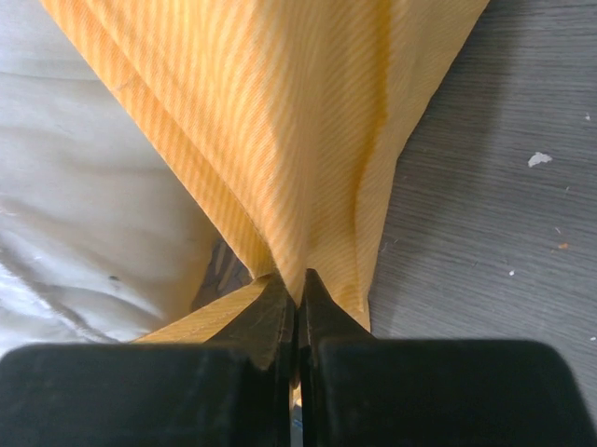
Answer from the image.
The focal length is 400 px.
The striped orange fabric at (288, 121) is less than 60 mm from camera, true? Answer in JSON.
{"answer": false}
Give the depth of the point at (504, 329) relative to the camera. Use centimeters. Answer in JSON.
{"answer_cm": 22.8}
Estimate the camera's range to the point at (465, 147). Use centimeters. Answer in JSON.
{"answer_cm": 22.2}
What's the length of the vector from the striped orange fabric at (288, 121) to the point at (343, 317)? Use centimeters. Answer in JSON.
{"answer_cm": 5.3}
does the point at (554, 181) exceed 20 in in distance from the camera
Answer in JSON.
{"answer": false}
